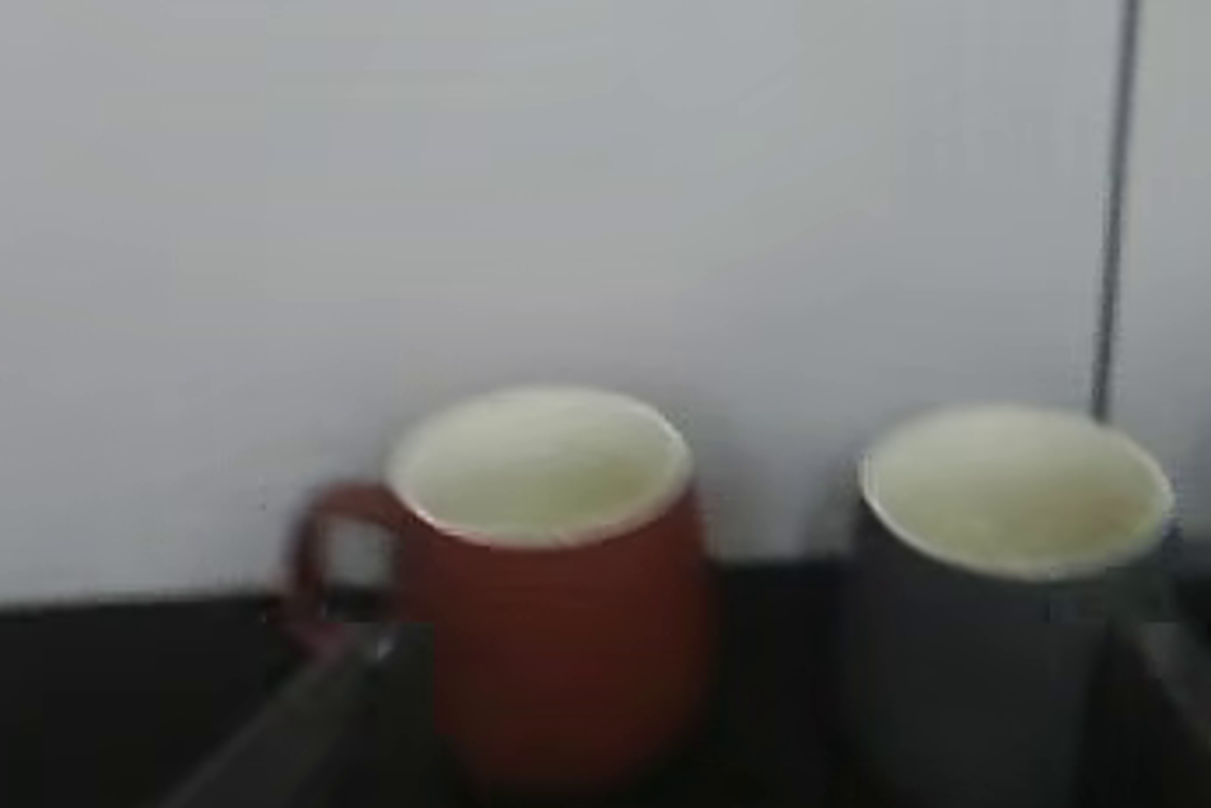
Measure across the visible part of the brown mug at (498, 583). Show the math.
Real size ≈ 11.2 cm
Endpoints: (498, 393), (498, 785)
Size in pixels = 785 − 393 = 392 px
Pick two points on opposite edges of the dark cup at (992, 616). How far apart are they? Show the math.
Real size ≈ 10.7 cm
Endpoints: (850, 740), (1159, 472)
Size in pixels = √((1159 − 850)² + (740 − 472)²) = 409 px
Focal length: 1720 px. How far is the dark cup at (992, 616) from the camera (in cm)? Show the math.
Distance from the camera = focal length × real size ÷ size in pixels = 1720 × 10.7 ÷ 409 = 45.0 cm
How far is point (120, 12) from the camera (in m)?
0.49
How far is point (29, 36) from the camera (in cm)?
49.3
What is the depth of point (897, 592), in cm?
42.9
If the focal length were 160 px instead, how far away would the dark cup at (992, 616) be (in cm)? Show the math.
Distance from the camera = focal length × real size ÷ size in pixels = 160 × 10.7 ÷ 409 = 4.2 cm
